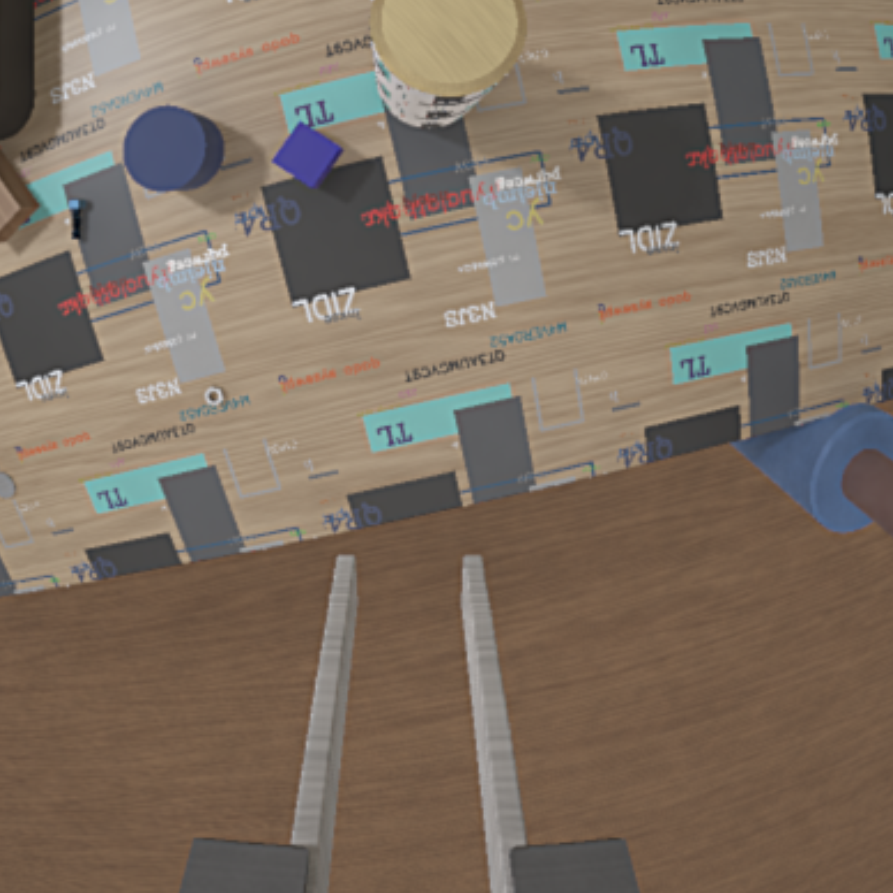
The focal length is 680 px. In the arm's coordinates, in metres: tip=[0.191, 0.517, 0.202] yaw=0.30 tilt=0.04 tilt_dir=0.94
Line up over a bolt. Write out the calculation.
Bolt: at (77, 217)
Spot straight below the gripper: (396, 321)
Offset right in the image ≈ -0.178 m
Offset up in the image ≈ 0.065 m
Image right, in the arm's axes = (cos(yaw), sin(yaw)) = (cos(0.30), sin(0.30)) = (0.955, 0.296)
Image up, in the arm's axes = (-sin(yaw), cos(yaw)) = (-0.296, 0.955)
Move = offset right · image right + offset up · image up = -0.178 · (0.955, 0.296) + 0.065 · (-0.296, 0.955) = (-0.189, 0.009) m
Target = tip + move = (0.191, 0.517) + (-0.189, 0.009) = (0.002, 0.526) m
Distance to move = √((-0.189)² + 0.009²) = 0.189 m
Lined up before moving (within 0.02 m)? 0.189 ≥ 0.02, so no
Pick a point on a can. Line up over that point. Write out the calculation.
Can: at (443, 35)
Spot straight below the gripper: (396, 321)
Offset right in the image ≈ 0.012 m
Offset up in the image ≈ 0.125 m
Image right, in the arm's axes = (cos(yaw), sin(yaw)) = (cos(0.30), sin(0.30)) = (0.955, 0.296)
Image up, in the arm's axes = (-sin(yaw), cos(yaw)) = (-0.296, 0.955)
Move = offset right · image right + offset up · image up = 0.012 · (0.955, 0.296) + 0.125 · (-0.296, 0.955) = (-0.026, 0.123) m
Target = tip + move = (0.191, 0.517) + (-0.026, 0.123) = (0.165, 0.640) m
Distance to move = √((-0.026)² + 0.123²) = 0.126 m
Lined up before moving (within 0.02 m)? 0.126 ≥ 0.02, so no
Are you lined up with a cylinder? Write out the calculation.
Cylinder: at (173, 150)
Spot straight below the gripper: (396, 321)
Offset right in the image ≈ -0.108 m
Offset up in the image ≈ 0.095 m
Image right, in the arm's axes = (cos(yaw), sin(yaw)) = (cos(0.30), sin(0.30)) = (0.955, 0.296)
Image up, in the arm's axes = (-sin(yaw), cos(yaw)) = (-0.296, 0.955)
Move = offset right · image right + offset up · image up = -0.108 · (0.955, 0.296) + 0.095 · (-0.296, 0.955) = (-0.131, 0.059) m
Target = tip + move = (0.191, 0.517) + (-0.131, 0.059) = (0.060, 0.576) m
Distance to move = √((-0.131)² + 0.059²) = 0.144 m
Lined up (within 0.02 m)? 0.144 ≥ 0.02, so no
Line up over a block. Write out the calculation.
Block: at (307, 155)
Spot straight below the gripper: (396, 321)
Offset right in the image ≈ -0.045 m
Offset up in the image ≈ 0.089 m
Image right, in the arm's axes = (cos(yaw), sin(yaw)) = (cos(0.30), sin(0.30)) = (0.955, 0.296)
Image up, in the arm's axes = (-sin(yaw), cos(yaw)) = (-0.296, 0.955)
Move = offset right · image right + offset up · image up = -0.045 · (0.955, 0.296) + 0.089 · (-0.296, 0.955) = (-0.069, 0.072) m
Target = tip + move = (0.191, 0.517) + (-0.069, 0.072) = (0.122, 0.589) m
Distance to move = √((-0.069)² + 0.072²) = 0.100 m
Lined up before moving (within 0.02 m)? 0.100 ≥ 0.02, so no
